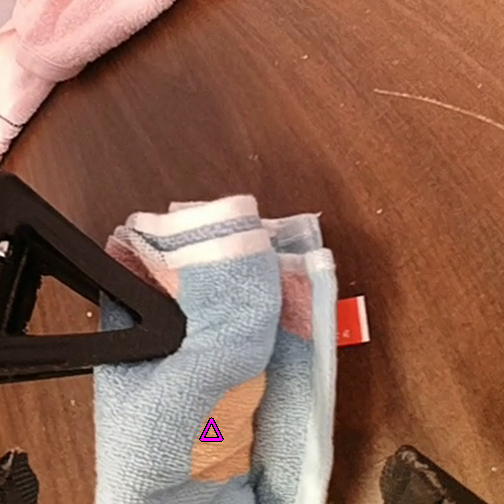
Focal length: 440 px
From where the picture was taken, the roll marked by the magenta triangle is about 0.12 m away.
